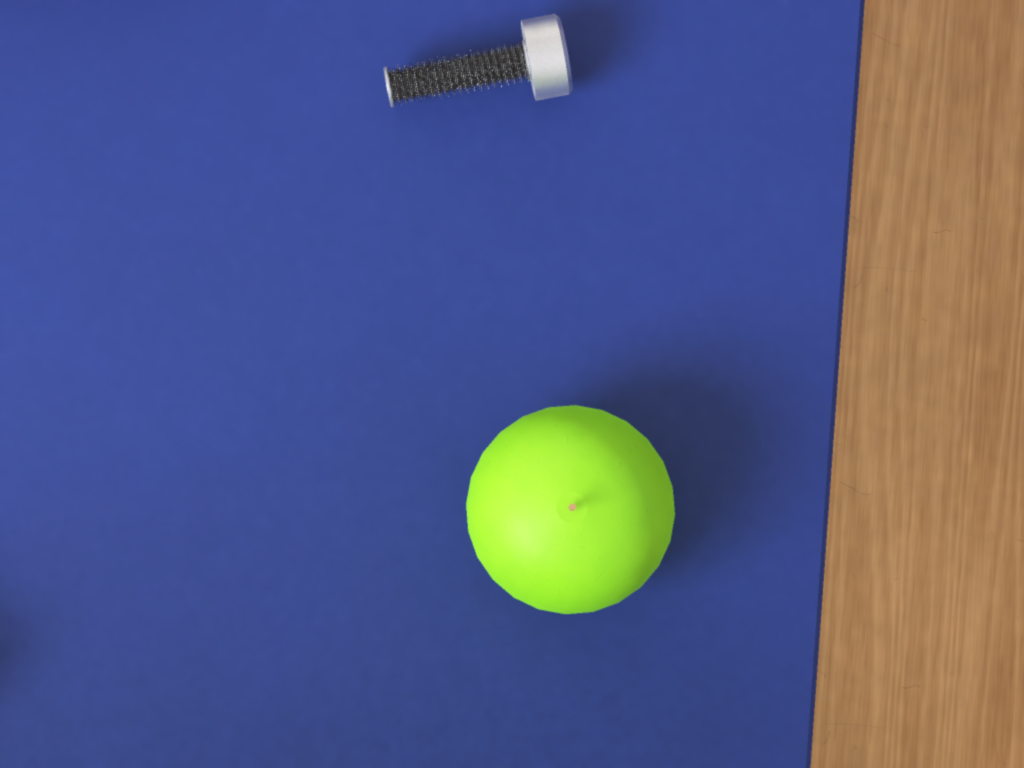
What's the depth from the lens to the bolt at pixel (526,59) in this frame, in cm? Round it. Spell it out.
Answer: eighty centimetres
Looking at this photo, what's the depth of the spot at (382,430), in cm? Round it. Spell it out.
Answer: eighty-one centimetres
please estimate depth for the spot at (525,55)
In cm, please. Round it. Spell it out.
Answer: eighty centimetres
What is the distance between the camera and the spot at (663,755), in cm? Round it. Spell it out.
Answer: eighty centimetres
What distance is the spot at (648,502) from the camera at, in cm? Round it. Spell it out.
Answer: seventy-five centimetres
